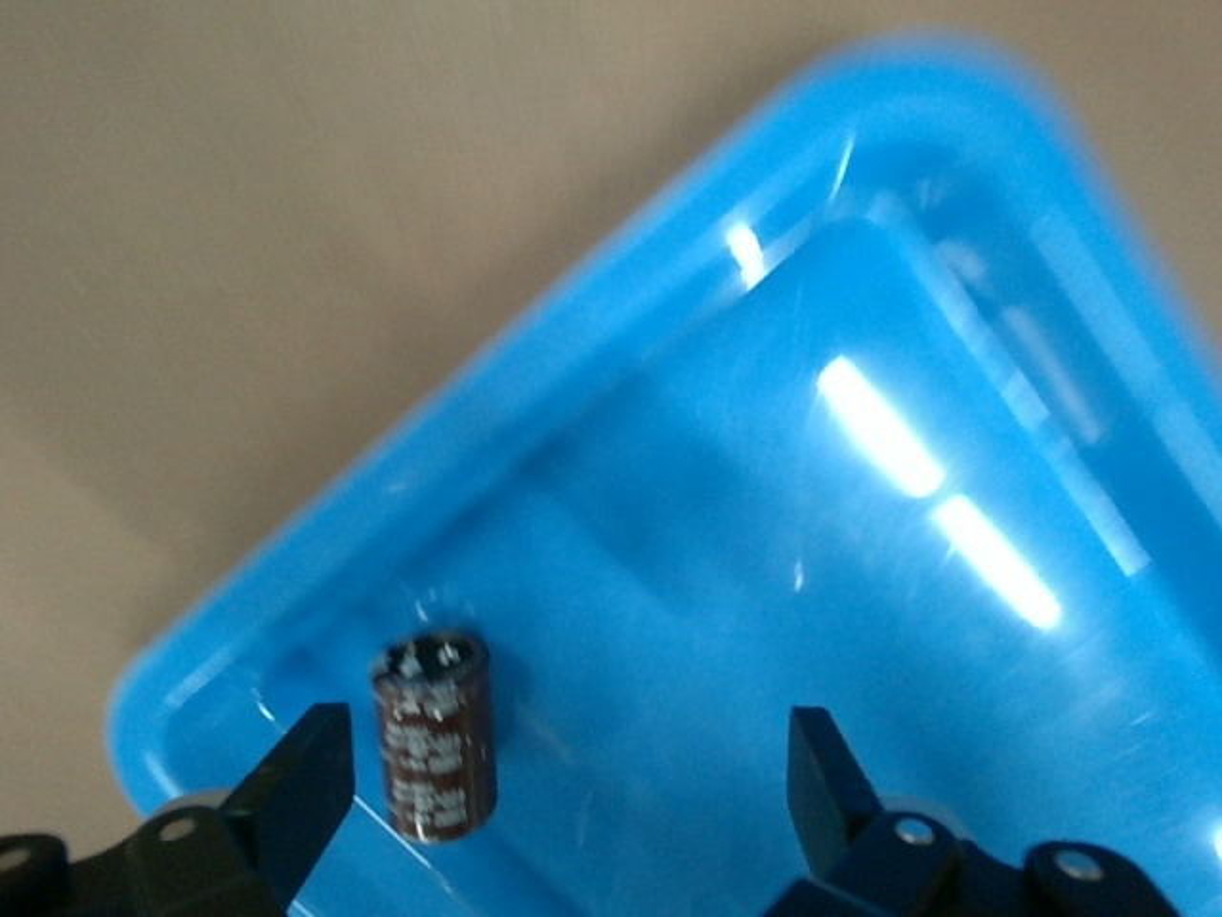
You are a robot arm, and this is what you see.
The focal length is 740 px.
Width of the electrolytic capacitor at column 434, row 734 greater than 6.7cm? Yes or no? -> No.
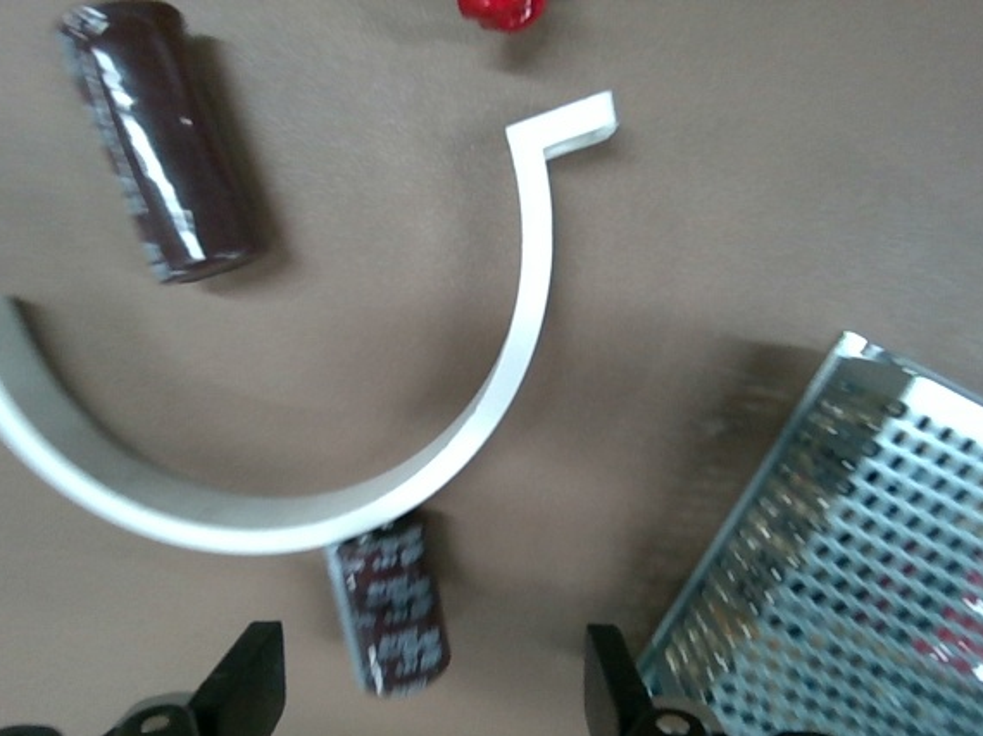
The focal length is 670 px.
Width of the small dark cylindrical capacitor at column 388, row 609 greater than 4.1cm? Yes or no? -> No.
